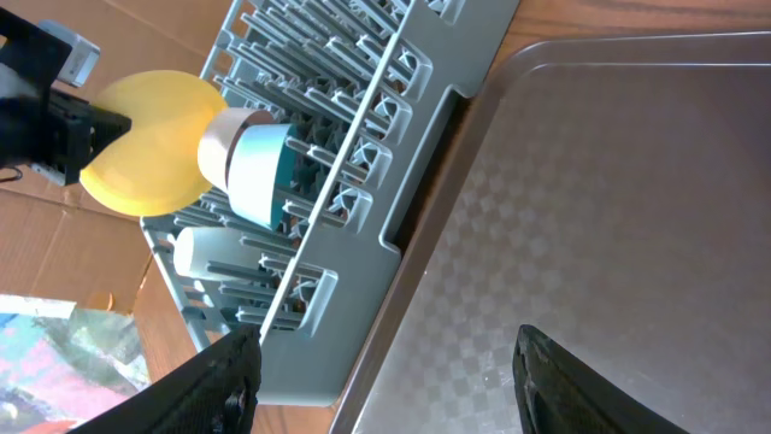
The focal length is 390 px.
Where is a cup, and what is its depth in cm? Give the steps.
Position in the image: (263, 160)
Edges: (248, 220), (272, 124)
Span in the image = √((272 − 248)² + (220 − 124)²) = 99 px
Physical span ≈ 10.2 cm
Distance = focal length × physical span / span in the image = 390 × 10.2 / 99 = 40.2 cm
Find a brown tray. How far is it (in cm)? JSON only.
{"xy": [604, 240], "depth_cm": 24.4}
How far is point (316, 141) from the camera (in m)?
0.48
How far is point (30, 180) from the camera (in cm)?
70.6
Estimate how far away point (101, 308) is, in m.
0.84
